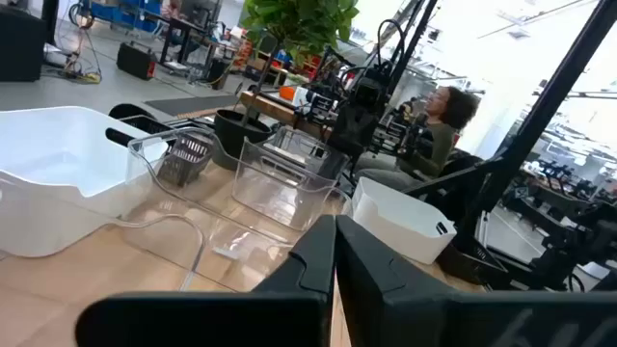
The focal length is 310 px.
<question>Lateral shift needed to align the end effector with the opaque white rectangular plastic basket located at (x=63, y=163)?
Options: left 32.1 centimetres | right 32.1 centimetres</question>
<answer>left 32.1 centimetres</answer>
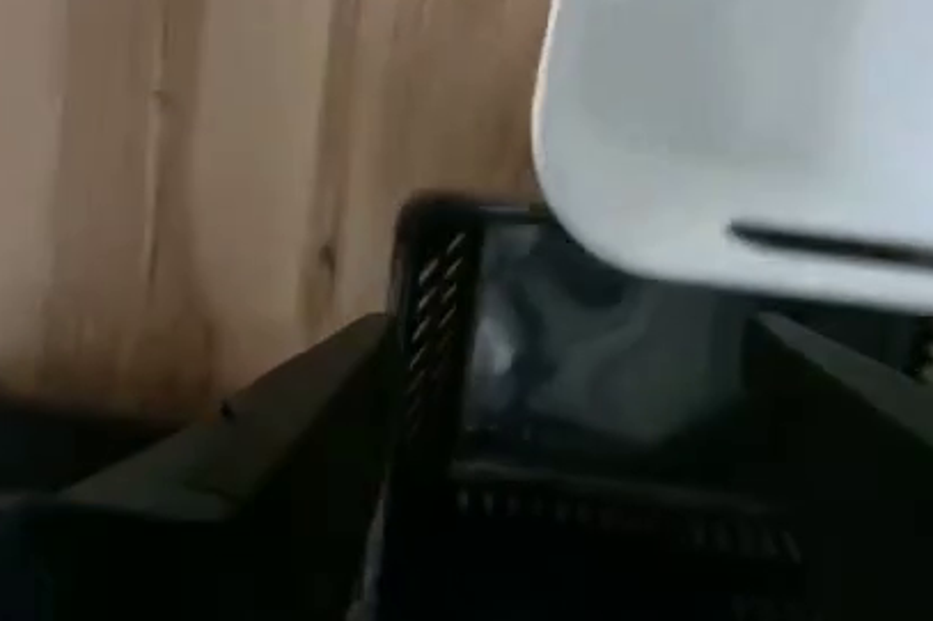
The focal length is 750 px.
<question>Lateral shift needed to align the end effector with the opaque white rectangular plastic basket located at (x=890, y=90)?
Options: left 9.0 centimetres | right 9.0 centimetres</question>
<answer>right 9.0 centimetres</answer>
